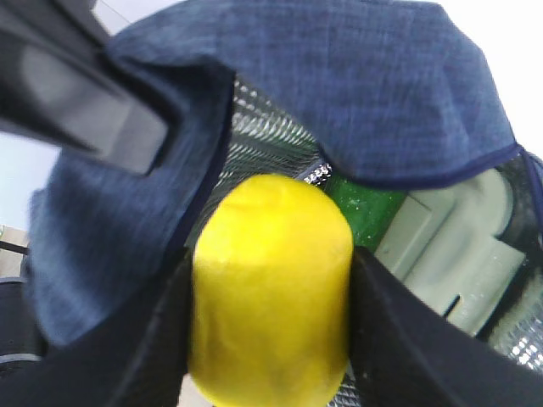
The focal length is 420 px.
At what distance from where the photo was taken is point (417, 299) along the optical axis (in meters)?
0.09

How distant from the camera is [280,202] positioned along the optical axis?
112 millimetres

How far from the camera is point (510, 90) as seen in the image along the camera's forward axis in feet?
1.17

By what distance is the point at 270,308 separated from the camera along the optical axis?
0.10 m

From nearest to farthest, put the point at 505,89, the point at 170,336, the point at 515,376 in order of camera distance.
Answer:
the point at 515,376 < the point at 170,336 < the point at 505,89

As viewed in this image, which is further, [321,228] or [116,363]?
[321,228]

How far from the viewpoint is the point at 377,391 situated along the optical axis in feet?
0.29

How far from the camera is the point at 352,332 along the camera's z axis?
10.7cm

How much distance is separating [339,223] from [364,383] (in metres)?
0.04

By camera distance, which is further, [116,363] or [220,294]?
[220,294]

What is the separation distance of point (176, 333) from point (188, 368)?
0.066 feet

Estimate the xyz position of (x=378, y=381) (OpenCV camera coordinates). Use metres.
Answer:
(0.022, 0.040, 0.086)

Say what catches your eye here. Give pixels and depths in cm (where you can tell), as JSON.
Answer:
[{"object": "lunch box", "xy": [458, 255]}, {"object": "lemon", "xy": [270, 281], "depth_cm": 10.2}, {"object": "green cucumber", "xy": [365, 208]}]

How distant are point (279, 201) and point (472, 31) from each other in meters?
0.37

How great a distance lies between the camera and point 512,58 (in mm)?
365

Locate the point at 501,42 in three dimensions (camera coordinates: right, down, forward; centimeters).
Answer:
(20.5, -13.0, 37.6)

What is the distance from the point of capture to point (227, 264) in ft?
0.34
